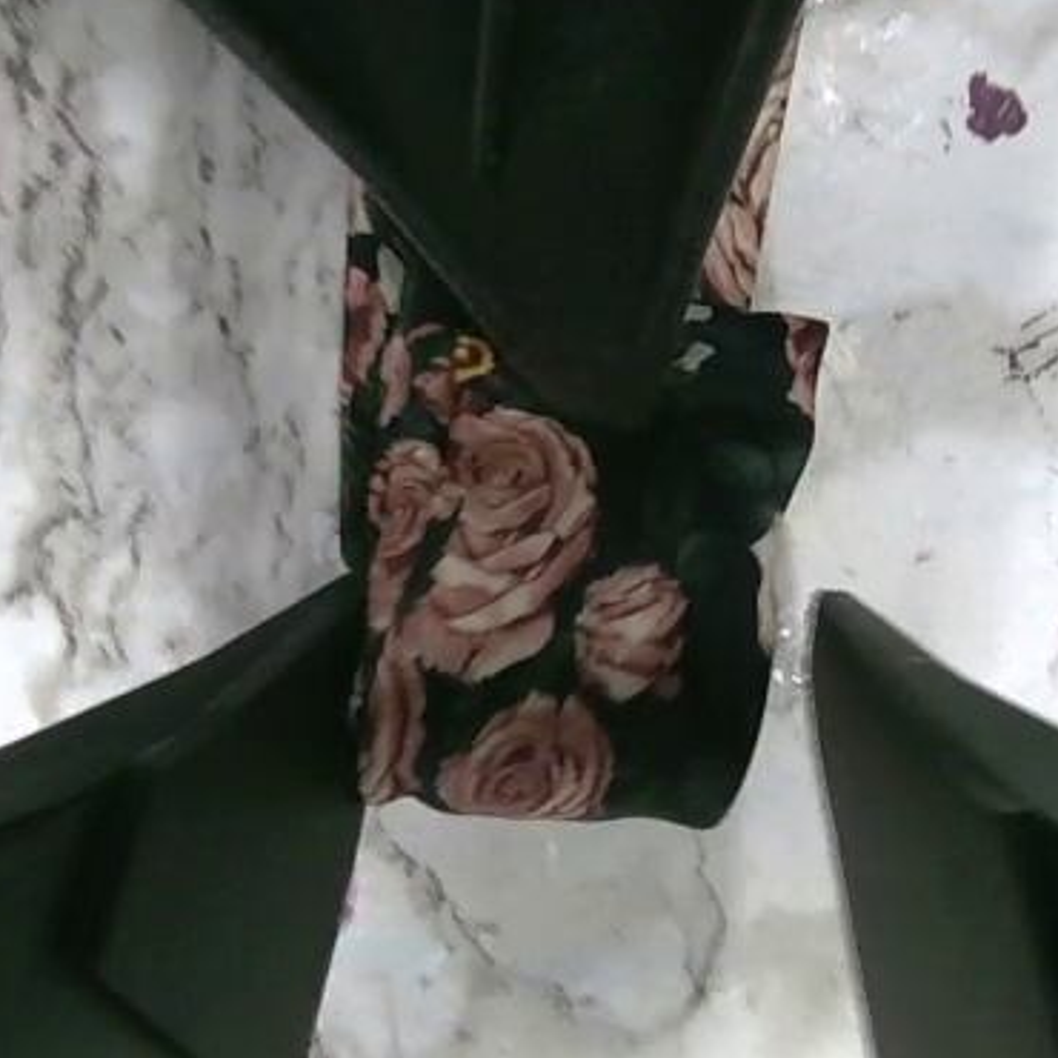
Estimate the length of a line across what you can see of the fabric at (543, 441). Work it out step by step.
True size: about 5.8 cm
Edges: (345, 433), (808, 453)
Size in the image = sqrt((808 - 345)^2 + (453 - 433)^2) = 463 px
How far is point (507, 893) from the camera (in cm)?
16.9
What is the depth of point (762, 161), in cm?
14.5
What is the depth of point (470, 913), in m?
0.169
